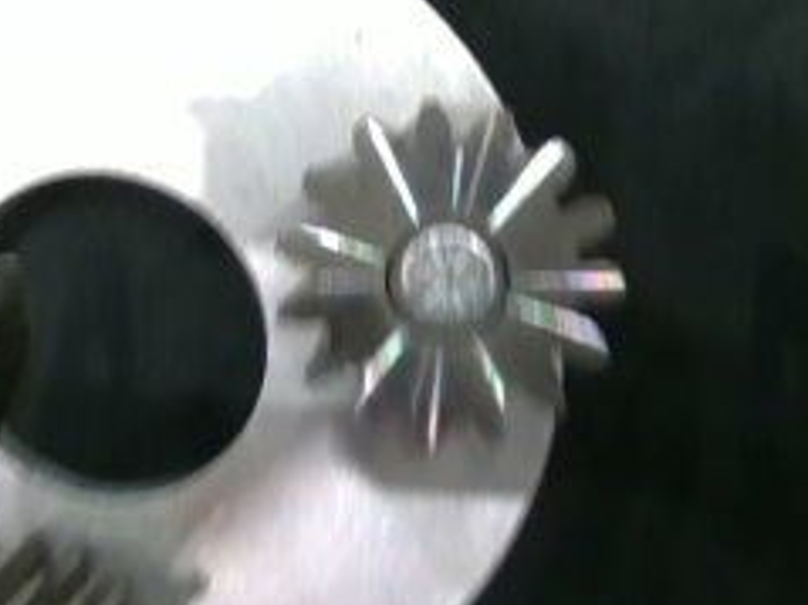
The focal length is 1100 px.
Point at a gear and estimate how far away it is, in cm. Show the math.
Location: (437, 241)
Opposite edges: (290, 315), (609, 227)
Apparent span = sqrt((609 - 290)**2 + (315 - 227)**2) = 331 px
True span ~ 3.6 cm
Distance = focal length * true span / apparent span = 1100 * 3.6 / 331 = 12.0 cm
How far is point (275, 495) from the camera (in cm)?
16.8
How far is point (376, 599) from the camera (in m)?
0.171
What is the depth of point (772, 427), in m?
0.166
